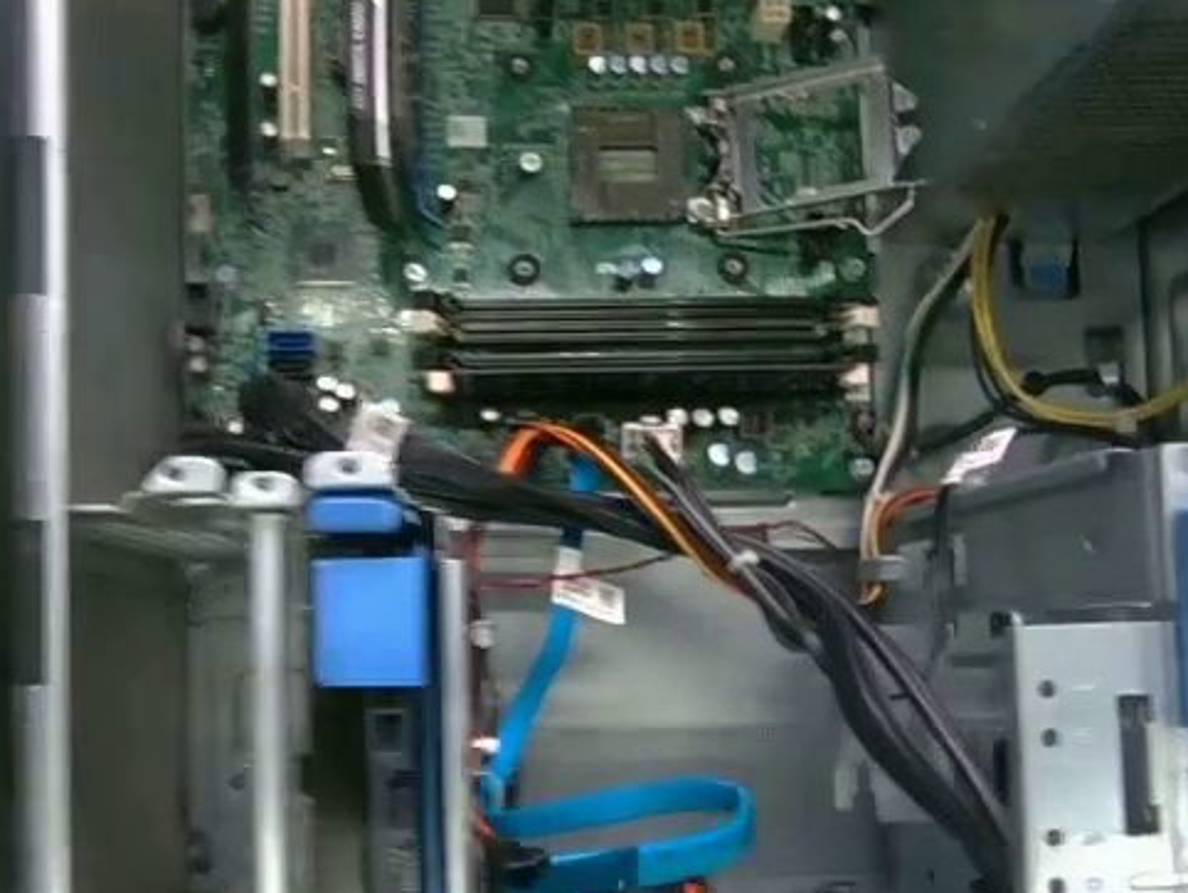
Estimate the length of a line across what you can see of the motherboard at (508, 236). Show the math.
True size ≈ 24.5 cm
Edges: (188, 236), (876, 236)
Size in the image = 876 − 188 = 688 px
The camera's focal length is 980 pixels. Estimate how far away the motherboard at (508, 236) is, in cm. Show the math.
Distance from the camera = focal length × true size ÷ size in the image = 980 × 24.5 ÷ 688 = 34.9 cm
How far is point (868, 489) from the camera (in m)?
0.348
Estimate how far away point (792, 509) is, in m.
0.355
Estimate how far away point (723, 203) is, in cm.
34.7
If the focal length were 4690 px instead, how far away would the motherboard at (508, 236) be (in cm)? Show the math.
Distance from the camera = focal length × true size ÷ size in the image = 4690 × 24.5 ÷ 688 = 167.0 cm
